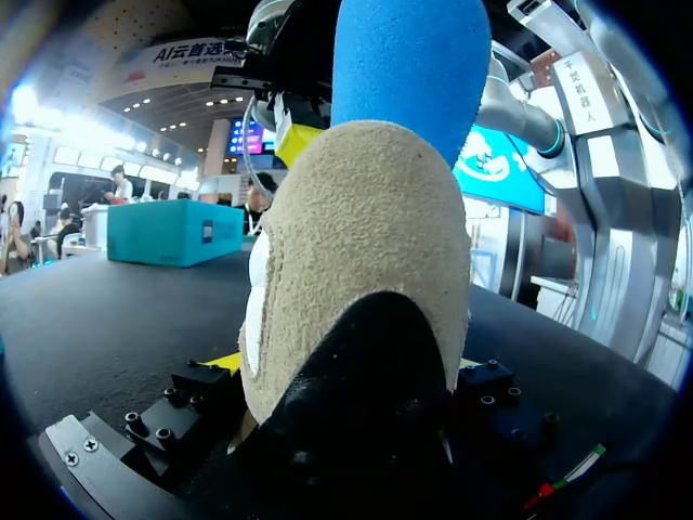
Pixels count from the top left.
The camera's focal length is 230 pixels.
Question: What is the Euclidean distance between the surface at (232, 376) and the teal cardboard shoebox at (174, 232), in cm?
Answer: 43.7 cm.

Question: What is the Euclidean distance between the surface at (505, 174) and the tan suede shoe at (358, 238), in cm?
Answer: 188.4 cm.

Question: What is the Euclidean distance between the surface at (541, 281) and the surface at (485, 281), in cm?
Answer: 165.2 cm.

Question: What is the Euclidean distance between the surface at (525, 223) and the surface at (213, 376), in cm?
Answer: 215.8 cm.

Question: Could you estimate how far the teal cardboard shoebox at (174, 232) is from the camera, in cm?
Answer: 36.7 cm.

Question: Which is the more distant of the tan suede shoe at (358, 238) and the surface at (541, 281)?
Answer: The surface at (541, 281).

